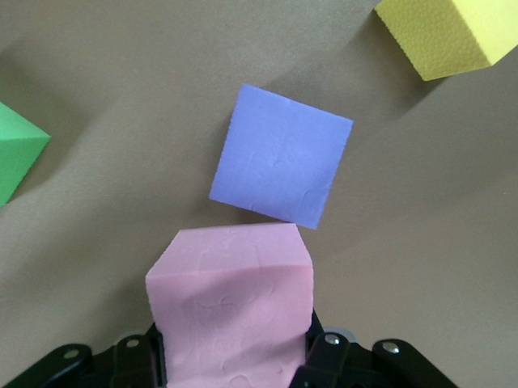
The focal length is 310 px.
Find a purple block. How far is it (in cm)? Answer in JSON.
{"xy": [283, 149], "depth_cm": 15.4}
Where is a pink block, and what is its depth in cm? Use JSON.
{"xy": [229, 287], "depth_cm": 11.1}
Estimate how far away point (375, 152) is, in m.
0.221
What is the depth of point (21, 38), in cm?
19.2
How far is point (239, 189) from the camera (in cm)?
15.7
